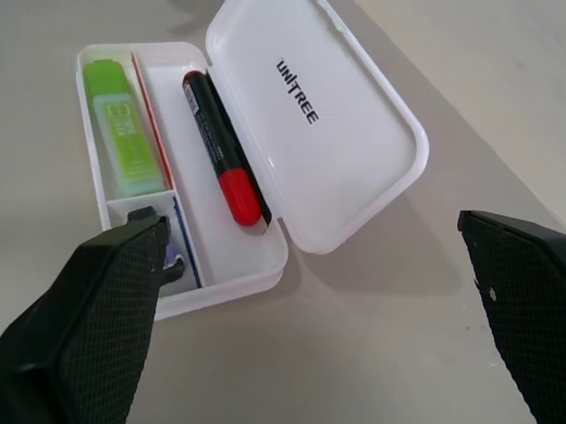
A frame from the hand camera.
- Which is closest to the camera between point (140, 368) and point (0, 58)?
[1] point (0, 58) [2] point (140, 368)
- [2] point (140, 368)
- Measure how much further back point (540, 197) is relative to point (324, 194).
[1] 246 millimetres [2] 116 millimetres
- [2] 116 millimetres
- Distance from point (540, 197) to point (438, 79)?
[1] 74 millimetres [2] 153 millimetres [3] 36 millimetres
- [2] 153 millimetres
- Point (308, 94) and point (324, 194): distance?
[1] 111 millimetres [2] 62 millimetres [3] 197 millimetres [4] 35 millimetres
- [2] 62 millimetres
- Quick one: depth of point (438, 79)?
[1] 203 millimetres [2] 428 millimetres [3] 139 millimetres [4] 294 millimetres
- [2] 428 millimetres
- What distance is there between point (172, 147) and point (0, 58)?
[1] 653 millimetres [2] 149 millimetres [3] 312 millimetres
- [2] 149 millimetres
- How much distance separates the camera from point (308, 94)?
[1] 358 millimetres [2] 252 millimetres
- [2] 252 millimetres
